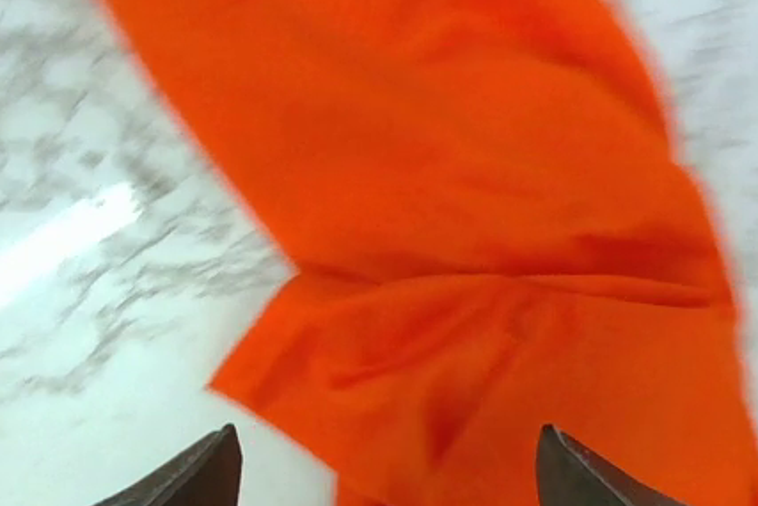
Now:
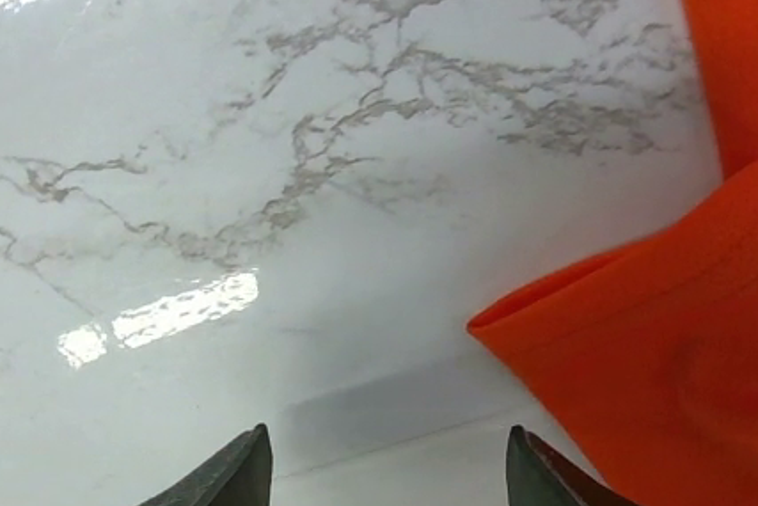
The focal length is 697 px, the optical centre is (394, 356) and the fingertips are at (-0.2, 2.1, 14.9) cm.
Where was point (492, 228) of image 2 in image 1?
[206, 336]
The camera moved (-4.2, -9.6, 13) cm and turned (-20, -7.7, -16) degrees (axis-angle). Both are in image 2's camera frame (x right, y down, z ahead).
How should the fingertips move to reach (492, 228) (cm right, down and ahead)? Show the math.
Same point in image 1: (206, 336)
Lens distortion: small
With the camera's turn undone = (206, 336) rotated by (20, 7.7, 16) degrees = (340, 44)
Disparity in y = 44 - 228 = -184 px
Pixels from centre = 44 - 356 = -312 px
Depth = (focal length * move down - pixels from centre * move ahead) / disparity = (697 * (-9.6) - (-312) * 13) / (-184) = (-6691.2 - (-4056)) / (-184) = -2635.2 / (-184) = 14.3 cm
Right of the camera = (x - centre x) * depth / focal length = (492 - 394) * 14.3 / 697 = 2.0 cm
Down from the camera = (y - centre y) * depth / focal length = (228 - 356) * 14.3 / 697 = -2.6 cm
Offset = (right, down, depth) - fingertips = (2.0, -2.6, 14.3) - (-0.2, 2.1, 14.9) = (2.2, -4.7, -0.6) cm
Between the fingers? no
